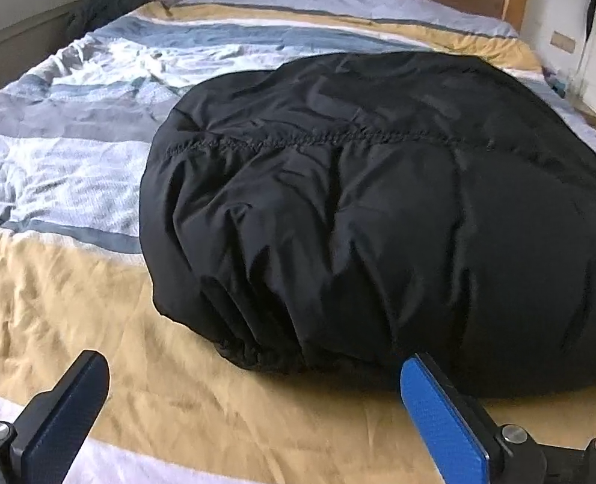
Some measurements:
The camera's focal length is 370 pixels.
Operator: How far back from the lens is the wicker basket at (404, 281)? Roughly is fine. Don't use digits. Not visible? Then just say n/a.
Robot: n/a
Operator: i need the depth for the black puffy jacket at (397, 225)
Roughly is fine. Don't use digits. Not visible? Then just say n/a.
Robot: two hundred six millimetres
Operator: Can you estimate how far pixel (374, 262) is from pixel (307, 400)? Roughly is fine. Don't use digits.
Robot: one hundred sixteen millimetres
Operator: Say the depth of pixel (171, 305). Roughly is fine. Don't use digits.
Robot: two hundred eighteen millimetres
